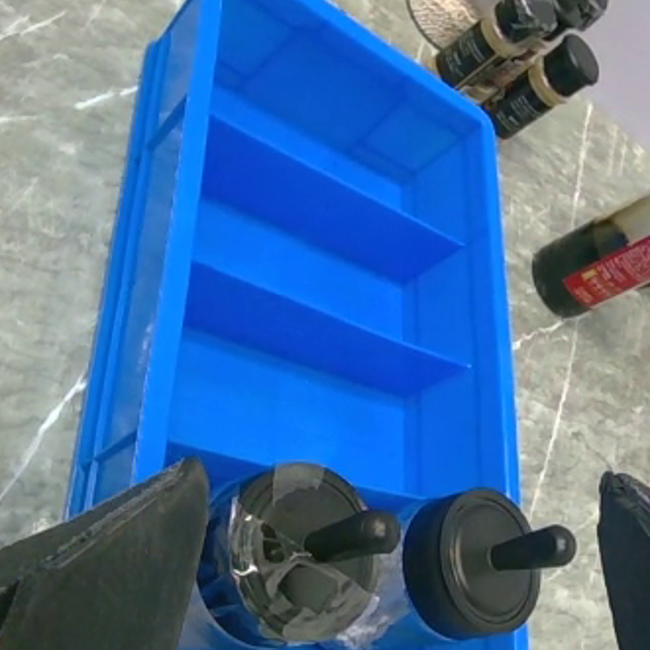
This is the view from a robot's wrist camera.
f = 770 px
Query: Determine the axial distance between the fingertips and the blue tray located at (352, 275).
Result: 27.8 cm
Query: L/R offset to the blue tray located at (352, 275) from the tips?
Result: 4.7 cm left
